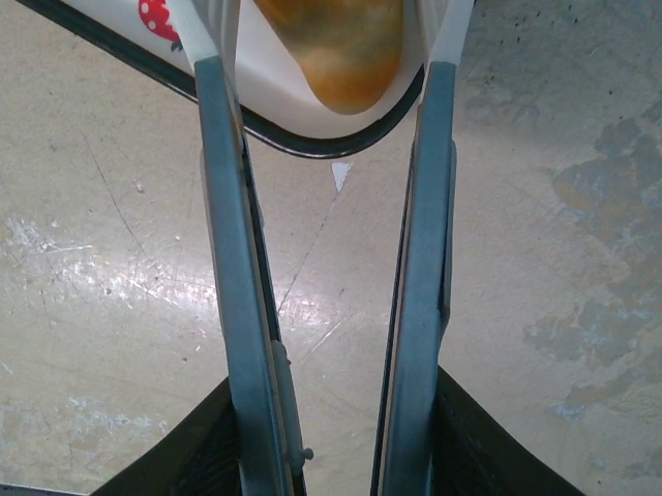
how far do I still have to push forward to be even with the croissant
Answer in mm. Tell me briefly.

Approximately 93 mm.

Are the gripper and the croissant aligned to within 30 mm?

no

